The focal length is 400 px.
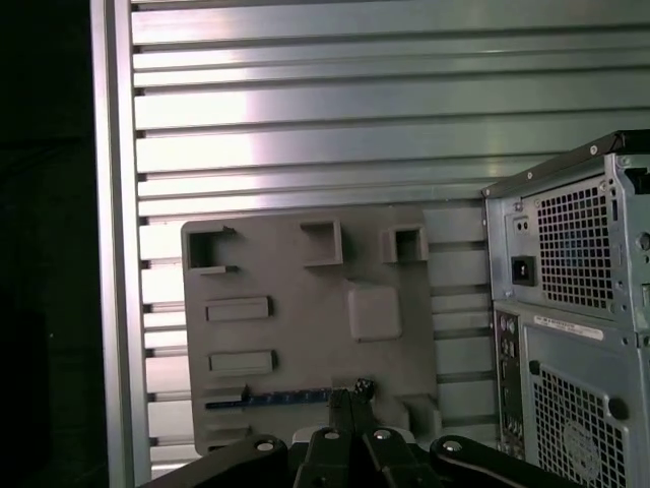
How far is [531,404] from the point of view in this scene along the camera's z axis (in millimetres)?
299

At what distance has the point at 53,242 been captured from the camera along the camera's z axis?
1.151 metres

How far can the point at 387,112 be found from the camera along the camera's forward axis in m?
0.371

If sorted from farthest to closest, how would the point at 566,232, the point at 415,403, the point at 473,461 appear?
the point at 415,403 → the point at 566,232 → the point at 473,461

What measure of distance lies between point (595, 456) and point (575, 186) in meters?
0.164

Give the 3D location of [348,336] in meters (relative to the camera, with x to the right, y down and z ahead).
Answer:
(0.023, 0.077, 0.358)

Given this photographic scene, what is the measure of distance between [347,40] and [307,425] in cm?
35.2

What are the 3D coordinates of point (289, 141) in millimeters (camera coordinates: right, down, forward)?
(-31, -99, 369)

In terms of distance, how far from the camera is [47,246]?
1.151 metres

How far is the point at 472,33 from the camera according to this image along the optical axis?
0.375 meters

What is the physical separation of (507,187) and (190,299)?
282 millimetres

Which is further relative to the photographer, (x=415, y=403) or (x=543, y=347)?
(x=415, y=403)

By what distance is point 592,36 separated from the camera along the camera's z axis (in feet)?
1.239

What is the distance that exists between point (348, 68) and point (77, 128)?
1.079 metres

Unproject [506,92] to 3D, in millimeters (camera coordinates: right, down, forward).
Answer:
(171, -147, 374)

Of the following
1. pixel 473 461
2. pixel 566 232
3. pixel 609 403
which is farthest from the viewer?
pixel 566 232

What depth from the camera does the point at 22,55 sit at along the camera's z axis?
114.8 cm

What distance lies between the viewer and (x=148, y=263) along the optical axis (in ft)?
1.205

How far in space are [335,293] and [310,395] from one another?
0.295 feet

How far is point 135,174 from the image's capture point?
14.43 inches

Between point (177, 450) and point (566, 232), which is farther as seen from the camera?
point (177, 450)

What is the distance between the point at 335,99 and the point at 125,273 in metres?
0.249

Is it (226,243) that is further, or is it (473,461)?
(226,243)
